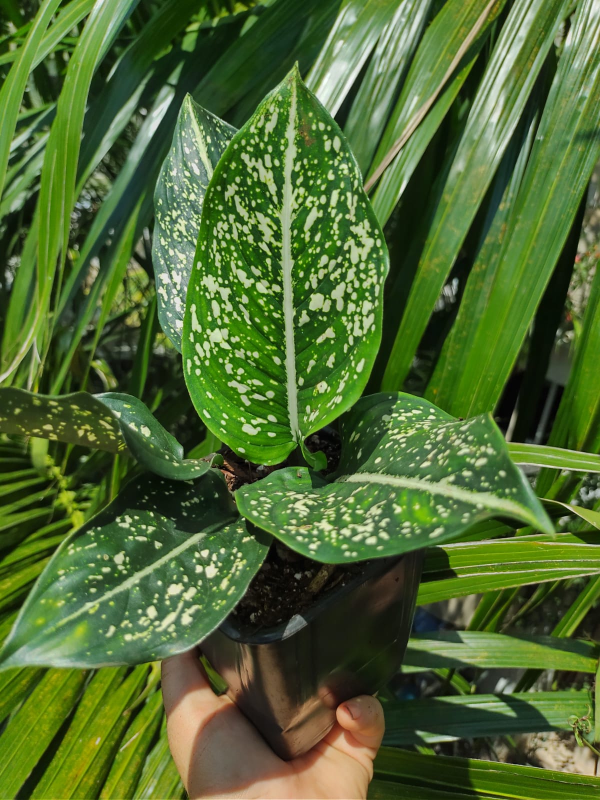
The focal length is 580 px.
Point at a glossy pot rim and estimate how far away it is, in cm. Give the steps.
Location: (313, 610)
Edges: (236, 642), (420, 552)
Span in pixels = √((420 − 236)² + (642 − 552)²) = 205 px
Real span ≈ 9.3 cm
Distance = focal length × real span / span in pixels = 580 × 9.3 / 205 = 26.3 cm
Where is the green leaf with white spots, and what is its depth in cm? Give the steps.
Location: (284, 282)
Edges: (265, 462), (297, 71)
Span in pixels = √((297 − 265)² + (462 − 71)²) = 392 px
Real span ≈ 17.2 cm
Distance = focal length × real span / span in pixels = 580 × 17.2 / 392 = 25.4 cm
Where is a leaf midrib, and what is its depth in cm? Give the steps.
Location: (287, 270)
Edges: (290, 87), (294, 439)
Span in pixels = √((294 − 290)² + (439 − 87)²) = 352 px
Real span ≈ 15.7 cm
Distance = focal length × real span / span in pixels = 580 × 15.7 / 352 = 25.9 cm
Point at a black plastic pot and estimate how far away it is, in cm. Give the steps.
Location: (318, 654)
Edges: (242, 709), (419, 578)
Span in pixels = √((419 − 242)² + (709 − 578)²) = 220 px
Real span ≈ 11.1 cm
Distance = focal length × real span / span in pixels = 580 × 11.1 / 220 = 29.3 cm
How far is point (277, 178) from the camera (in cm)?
24.4
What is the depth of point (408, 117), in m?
0.369
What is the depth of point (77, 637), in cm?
19.7
